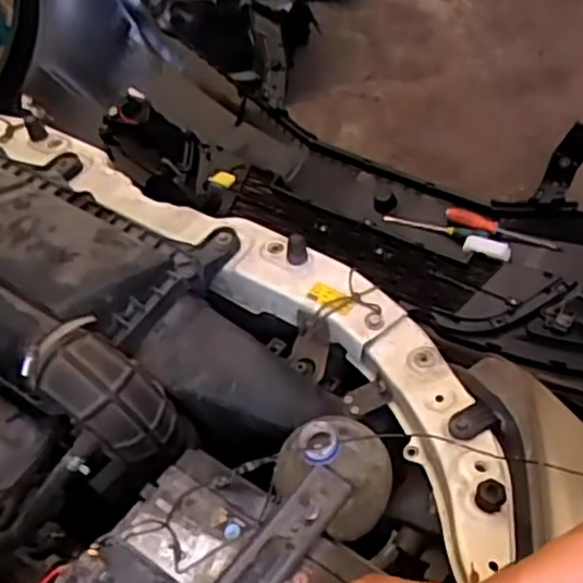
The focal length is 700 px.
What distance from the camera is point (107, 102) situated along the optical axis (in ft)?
6.02

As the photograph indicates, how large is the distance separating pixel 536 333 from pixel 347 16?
1811mm

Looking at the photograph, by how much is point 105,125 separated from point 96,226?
1081 millimetres

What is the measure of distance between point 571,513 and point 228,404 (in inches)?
13.44

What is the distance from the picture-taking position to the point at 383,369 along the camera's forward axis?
2.323 feet

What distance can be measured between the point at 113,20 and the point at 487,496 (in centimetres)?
162.4

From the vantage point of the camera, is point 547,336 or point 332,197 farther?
point 332,197

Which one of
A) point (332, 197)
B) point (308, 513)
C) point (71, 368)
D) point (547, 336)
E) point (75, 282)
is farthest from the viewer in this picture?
point (332, 197)

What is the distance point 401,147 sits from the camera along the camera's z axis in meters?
2.22

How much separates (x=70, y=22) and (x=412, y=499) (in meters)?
1.54

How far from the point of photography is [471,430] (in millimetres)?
586

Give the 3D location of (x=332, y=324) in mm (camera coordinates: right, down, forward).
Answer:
(49, 35, 754)

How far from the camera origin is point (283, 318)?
0.80 m

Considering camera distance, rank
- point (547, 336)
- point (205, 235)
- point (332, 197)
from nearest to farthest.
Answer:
1. point (205, 235)
2. point (547, 336)
3. point (332, 197)

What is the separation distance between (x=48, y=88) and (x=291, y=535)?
5.008ft

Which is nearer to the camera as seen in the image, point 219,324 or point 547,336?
point 219,324

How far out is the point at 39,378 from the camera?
2.165 ft

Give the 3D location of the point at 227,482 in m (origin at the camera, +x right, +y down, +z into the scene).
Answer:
(-0.046, 0.152, 0.575)

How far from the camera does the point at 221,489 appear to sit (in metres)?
0.57

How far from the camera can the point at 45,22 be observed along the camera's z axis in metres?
1.77

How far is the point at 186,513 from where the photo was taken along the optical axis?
573 mm

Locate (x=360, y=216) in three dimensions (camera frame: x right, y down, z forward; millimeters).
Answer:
(164, -169, 1590)

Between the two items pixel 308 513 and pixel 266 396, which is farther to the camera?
pixel 266 396
